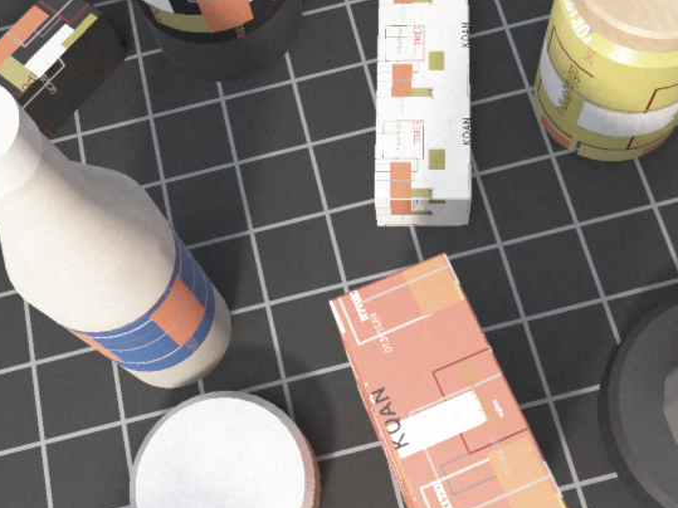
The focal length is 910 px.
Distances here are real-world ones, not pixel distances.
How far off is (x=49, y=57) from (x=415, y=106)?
19.4 cm

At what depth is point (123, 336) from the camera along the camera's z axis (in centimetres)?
36.7

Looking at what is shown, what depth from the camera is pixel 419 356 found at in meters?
0.275

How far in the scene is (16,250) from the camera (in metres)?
0.309

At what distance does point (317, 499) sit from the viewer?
428 mm

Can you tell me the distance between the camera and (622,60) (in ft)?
1.284

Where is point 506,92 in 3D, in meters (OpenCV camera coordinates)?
(0.093, -0.089, 0.504)

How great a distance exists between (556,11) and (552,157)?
97 millimetres

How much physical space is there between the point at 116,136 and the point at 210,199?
6.9 centimetres

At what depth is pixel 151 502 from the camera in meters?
0.412

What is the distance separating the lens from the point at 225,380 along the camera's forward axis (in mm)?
464

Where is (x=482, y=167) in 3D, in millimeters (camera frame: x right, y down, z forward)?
(77, -46, 490)

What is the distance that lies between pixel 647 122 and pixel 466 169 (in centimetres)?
8.9

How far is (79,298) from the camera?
0.327 metres

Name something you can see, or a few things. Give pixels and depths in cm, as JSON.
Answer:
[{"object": "bottle", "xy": [84, 242], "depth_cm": 31.0}, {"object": "can", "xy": [224, 474], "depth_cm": 41.4}, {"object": "jar", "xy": [633, 39], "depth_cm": 37.9}]
